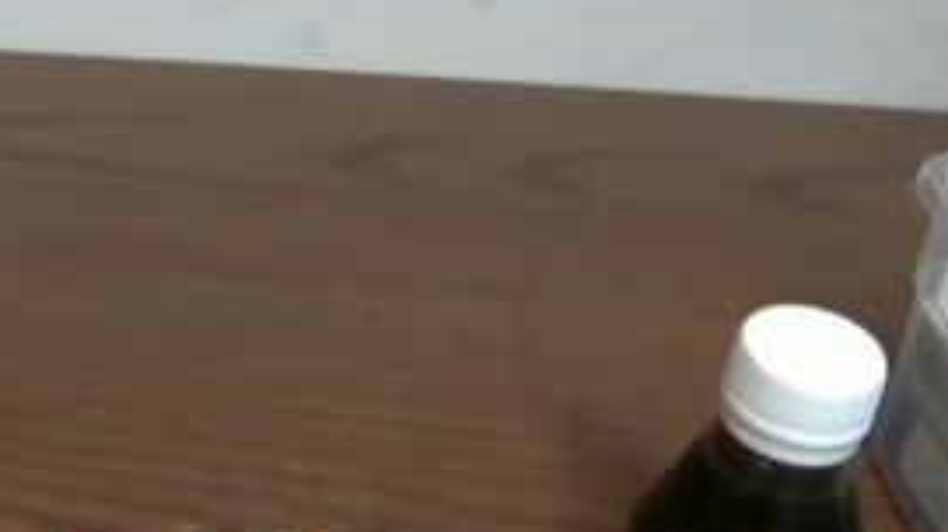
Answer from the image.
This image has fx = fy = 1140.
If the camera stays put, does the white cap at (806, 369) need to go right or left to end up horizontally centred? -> left
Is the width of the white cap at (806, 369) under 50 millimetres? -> Yes
